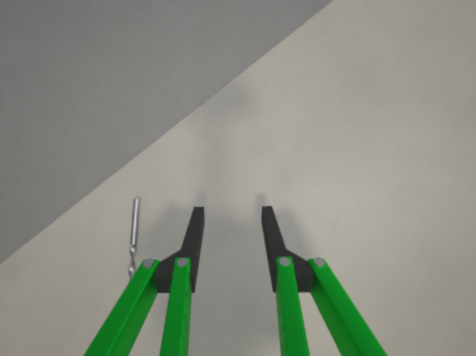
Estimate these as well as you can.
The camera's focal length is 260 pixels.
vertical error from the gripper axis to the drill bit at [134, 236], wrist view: 0.027 metres down
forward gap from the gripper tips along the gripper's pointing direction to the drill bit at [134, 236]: 0.011 metres
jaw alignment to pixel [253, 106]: 0.016 metres to the right, then 0.050 metres up
